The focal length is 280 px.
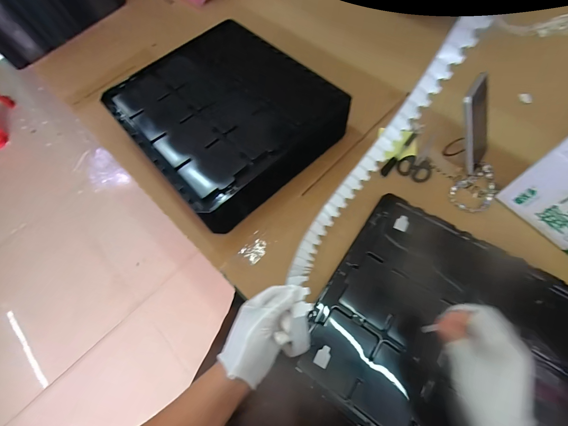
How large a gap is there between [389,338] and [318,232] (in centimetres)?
19.5

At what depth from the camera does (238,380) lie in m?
0.317

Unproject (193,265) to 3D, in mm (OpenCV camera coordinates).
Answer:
(-423, 243, 1297)

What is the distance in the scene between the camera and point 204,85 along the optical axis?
21.57 inches

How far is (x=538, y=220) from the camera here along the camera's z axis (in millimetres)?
463

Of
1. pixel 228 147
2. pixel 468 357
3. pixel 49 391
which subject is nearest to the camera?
pixel 468 357

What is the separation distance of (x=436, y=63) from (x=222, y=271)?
44.9 centimetres

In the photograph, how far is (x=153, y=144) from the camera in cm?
49.5

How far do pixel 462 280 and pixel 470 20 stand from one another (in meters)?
0.361

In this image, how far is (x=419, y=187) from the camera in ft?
1.757

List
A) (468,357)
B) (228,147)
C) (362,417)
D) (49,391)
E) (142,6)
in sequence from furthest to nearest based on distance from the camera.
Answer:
(49,391), (142,6), (228,147), (362,417), (468,357)

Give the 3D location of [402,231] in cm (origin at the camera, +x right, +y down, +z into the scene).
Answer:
(20.9, 3.3, 49.0)

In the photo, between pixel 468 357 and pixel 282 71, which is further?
pixel 282 71

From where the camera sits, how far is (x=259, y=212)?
54.1 centimetres

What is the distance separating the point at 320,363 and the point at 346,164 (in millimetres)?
372

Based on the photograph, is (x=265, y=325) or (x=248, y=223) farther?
(x=248, y=223)

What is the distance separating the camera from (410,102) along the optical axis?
1.321 ft

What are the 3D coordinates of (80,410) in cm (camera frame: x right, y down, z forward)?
(-79.2, 76.9, 108.4)

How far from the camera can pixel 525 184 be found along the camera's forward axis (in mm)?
448

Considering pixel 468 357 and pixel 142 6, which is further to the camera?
pixel 142 6

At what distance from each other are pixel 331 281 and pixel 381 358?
12.7cm

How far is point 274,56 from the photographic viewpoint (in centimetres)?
58.1

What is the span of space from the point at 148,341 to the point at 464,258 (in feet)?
4.137
